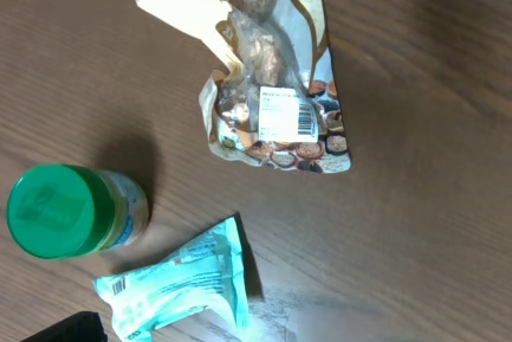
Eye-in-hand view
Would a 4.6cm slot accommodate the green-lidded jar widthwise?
No
